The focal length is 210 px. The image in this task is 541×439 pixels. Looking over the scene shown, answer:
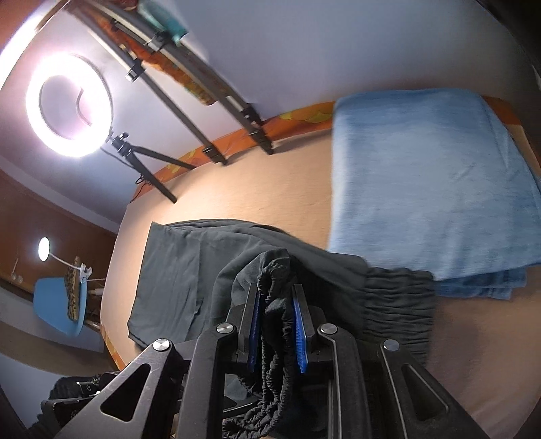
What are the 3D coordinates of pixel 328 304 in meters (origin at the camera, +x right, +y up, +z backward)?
(0.038, -0.049, -0.136)

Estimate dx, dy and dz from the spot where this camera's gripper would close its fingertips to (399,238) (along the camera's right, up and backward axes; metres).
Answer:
(0.103, 0.032, -0.023)

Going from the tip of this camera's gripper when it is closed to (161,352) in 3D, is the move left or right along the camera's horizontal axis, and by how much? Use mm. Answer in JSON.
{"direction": "left", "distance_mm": 41}

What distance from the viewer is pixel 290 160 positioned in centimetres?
28.8

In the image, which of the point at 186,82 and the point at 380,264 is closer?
the point at 380,264

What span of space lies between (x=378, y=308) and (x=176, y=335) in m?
0.269

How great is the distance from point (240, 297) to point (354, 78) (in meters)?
0.341

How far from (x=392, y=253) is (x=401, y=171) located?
0.272 feet

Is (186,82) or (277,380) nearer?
(277,380)

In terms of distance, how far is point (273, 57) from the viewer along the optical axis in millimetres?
239

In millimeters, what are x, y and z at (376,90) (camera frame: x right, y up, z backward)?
(164, 228, -248)

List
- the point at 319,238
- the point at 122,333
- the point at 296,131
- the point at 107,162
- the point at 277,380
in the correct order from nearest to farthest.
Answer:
1. the point at 277,380
2. the point at 319,238
3. the point at 296,131
4. the point at 122,333
5. the point at 107,162

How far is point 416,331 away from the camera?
0.358 ft

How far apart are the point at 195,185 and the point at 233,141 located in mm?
117

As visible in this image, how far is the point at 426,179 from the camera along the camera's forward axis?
0.153 m

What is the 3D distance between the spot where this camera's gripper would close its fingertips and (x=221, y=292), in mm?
88

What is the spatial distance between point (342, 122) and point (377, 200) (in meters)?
0.118

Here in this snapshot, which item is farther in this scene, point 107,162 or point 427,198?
point 107,162

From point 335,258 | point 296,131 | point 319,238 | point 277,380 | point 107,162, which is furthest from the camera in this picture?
point 107,162

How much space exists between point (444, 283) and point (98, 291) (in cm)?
140.3

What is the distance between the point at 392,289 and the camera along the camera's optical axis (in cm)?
12.6

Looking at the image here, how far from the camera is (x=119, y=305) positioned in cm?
44.6

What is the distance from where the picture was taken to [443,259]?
4.89 inches

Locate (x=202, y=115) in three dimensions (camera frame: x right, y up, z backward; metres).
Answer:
(-0.148, 0.244, -0.371)

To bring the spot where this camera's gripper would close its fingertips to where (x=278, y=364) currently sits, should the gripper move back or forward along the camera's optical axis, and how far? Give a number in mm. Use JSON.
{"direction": "back", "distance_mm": 36}

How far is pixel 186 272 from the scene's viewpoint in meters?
0.291

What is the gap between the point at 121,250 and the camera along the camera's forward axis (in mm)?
547
